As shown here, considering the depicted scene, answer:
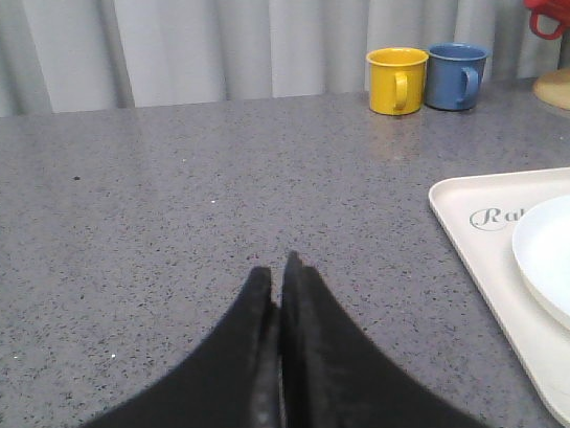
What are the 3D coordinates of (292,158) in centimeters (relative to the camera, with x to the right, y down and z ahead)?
(0.8, -6.1, 56.1)

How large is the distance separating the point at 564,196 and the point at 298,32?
0.41 meters

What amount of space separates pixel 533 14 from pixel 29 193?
1.981ft

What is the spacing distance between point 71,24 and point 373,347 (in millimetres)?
703

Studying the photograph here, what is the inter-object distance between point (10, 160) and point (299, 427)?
24.21 inches

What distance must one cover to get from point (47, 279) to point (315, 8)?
473 millimetres

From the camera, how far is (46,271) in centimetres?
41.6

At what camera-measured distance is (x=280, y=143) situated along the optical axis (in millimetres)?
595

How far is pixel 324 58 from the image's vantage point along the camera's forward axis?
0.71 metres

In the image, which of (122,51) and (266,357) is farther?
(122,51)

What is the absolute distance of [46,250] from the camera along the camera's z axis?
440 mm

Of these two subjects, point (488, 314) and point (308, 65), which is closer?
point (488, 314)

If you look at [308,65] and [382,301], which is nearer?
[382,301]

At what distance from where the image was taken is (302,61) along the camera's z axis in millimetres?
705

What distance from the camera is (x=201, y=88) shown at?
714 mm

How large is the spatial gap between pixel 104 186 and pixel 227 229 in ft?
0.54

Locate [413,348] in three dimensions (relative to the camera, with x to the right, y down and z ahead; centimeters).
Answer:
(8.0, 8.4, 32.5)

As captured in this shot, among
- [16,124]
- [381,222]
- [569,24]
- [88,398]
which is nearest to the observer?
[88,398]

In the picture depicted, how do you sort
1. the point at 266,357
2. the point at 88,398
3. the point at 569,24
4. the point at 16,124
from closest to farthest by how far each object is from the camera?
1. the point at 266,357
2. the point at 88,398
3. the point at 569,24
4. the point at 16,124

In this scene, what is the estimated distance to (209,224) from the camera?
18.02 inches

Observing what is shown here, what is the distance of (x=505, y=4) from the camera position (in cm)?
69.4

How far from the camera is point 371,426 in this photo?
0.06m

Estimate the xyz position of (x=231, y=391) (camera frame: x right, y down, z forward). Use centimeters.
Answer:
(-0.7, 2.3, 7.0)
